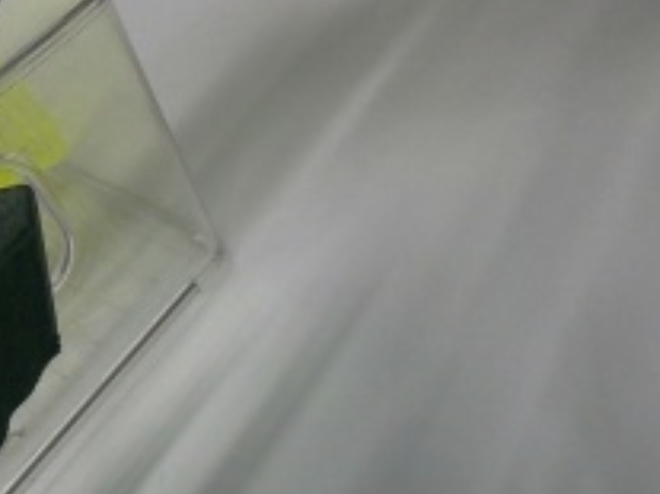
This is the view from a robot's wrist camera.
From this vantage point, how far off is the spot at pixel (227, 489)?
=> Maybe 13.8 centimetres.
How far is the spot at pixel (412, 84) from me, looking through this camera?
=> 20.8 centimetres from the camera.
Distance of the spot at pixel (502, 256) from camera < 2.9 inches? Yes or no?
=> no
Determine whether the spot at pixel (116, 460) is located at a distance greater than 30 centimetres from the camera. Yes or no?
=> no
